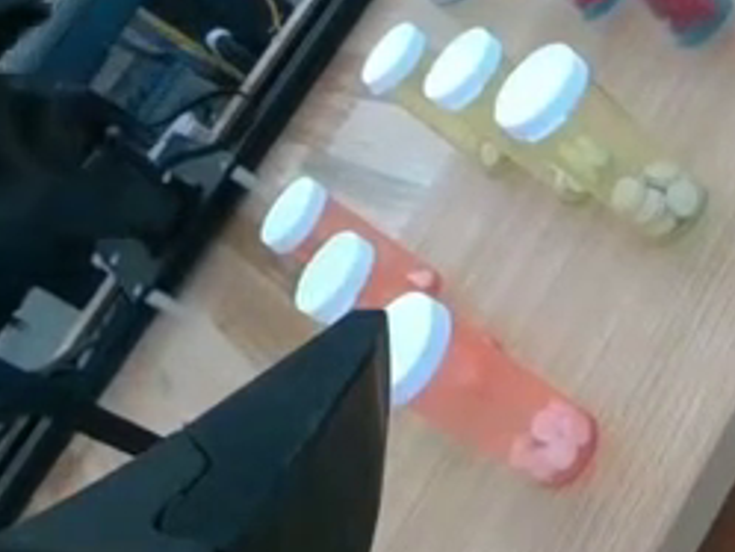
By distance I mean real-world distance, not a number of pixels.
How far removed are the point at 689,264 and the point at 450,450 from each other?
97mm

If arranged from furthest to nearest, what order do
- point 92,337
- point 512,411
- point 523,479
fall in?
1. point 92,337
2. point 523,479
3. point 512,411

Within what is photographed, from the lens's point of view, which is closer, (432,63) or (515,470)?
(515,470)

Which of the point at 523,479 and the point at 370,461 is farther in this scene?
the point at 523,479

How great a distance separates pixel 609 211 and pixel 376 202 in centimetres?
24.1

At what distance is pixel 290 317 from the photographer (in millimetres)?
562

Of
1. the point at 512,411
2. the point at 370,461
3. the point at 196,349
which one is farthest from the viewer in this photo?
the point at 196,349

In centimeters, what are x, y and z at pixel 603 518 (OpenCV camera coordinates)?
(5.9, 6.0, 23.8)

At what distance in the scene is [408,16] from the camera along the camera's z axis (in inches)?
25.62

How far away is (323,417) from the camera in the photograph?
0.080m

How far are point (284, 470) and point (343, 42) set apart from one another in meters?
0.687

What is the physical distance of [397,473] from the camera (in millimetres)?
322

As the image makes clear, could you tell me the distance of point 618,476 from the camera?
0.241 m

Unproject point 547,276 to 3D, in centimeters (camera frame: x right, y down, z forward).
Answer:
(6.0, 0.0, 31.1)

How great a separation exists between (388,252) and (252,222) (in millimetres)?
356

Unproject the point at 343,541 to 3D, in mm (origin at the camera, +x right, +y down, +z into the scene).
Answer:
(-2, 24, 90)

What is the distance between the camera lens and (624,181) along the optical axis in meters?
0.266

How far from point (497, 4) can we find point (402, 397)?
0.366 metres

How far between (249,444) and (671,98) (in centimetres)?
26.2

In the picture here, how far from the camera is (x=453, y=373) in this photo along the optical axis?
230mm

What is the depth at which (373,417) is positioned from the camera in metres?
0.098

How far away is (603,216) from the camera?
30.4 cm
